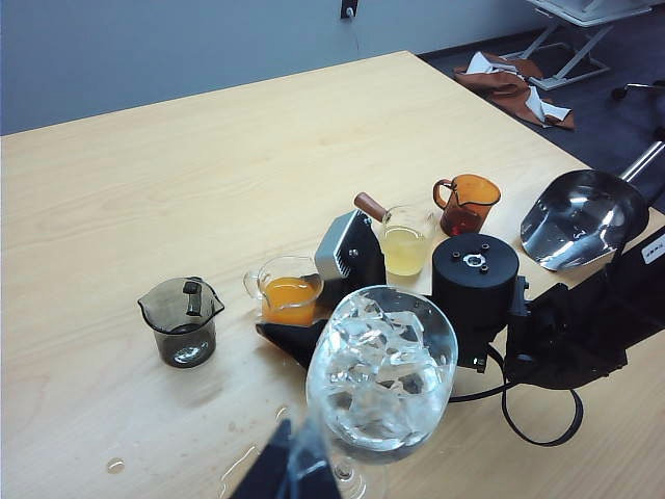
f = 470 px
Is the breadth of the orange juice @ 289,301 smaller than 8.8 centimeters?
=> yes
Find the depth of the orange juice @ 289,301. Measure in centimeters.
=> 42.8 centimeters.
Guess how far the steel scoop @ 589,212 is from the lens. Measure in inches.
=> I'd say 24.0 inches.
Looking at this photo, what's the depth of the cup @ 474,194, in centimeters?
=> Looks like 57.3 centimeters.
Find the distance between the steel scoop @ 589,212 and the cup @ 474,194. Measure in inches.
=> About 6.4 inches.
